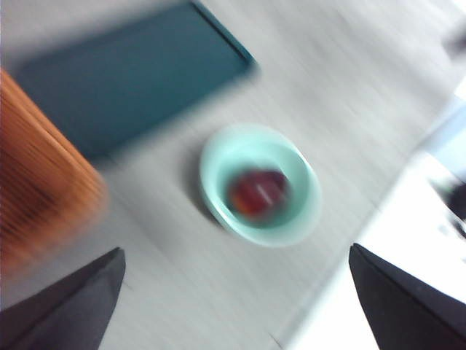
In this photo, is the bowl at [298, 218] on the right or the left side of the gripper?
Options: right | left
right
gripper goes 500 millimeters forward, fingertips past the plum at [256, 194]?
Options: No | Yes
Yes
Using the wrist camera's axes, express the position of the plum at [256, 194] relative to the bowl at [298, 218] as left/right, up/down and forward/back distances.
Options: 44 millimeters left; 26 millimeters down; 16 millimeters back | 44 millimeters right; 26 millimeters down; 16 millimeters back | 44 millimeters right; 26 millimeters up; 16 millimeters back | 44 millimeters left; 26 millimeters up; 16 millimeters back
44 millimeters left; 26 millimeters up; 16 millimeters back
